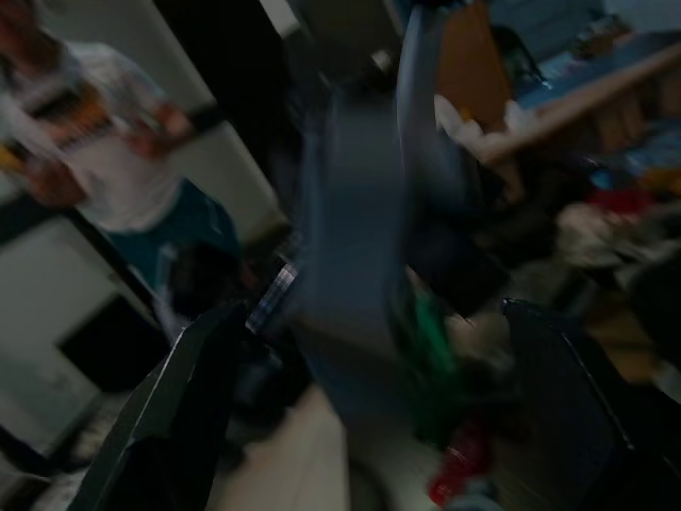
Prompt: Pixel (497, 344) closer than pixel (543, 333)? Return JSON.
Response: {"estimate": false}

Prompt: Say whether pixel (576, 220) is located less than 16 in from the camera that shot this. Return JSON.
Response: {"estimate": true}

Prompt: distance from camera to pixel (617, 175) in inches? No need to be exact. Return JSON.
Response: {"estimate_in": 14}

